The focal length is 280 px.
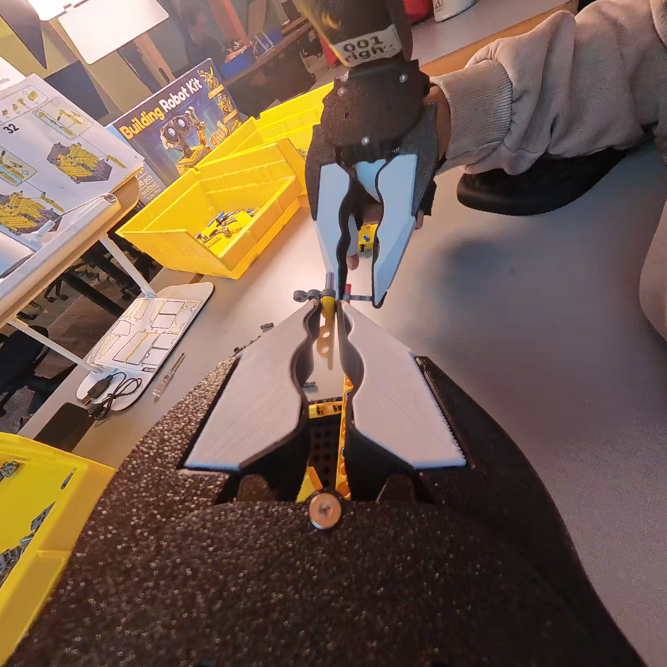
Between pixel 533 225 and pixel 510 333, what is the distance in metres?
0.129

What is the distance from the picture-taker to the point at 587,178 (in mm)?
262

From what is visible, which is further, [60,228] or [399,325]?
[60,228]

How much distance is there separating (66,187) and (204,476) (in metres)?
0.441

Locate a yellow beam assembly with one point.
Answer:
(326, 306)

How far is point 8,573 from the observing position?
0.224 meters

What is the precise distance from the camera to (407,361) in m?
0.095

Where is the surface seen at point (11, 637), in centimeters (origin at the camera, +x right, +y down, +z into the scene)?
(-22.4, 21.1, 19.4)

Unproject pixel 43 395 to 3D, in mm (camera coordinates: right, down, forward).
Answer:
(-1654, 354, 1598)

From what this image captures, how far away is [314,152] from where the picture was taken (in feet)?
0.698

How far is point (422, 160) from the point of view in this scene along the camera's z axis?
18.5 cm

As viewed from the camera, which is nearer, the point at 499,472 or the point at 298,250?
the point at 499,472

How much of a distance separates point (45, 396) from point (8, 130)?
6.295 feet

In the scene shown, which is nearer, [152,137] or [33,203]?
[33,203]

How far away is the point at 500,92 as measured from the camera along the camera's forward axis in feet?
0.760

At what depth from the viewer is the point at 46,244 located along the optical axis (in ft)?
1.009

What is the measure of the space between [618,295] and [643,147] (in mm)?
192

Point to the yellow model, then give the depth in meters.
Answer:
(326,438), 0.190 meters

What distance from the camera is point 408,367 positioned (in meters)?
0.093
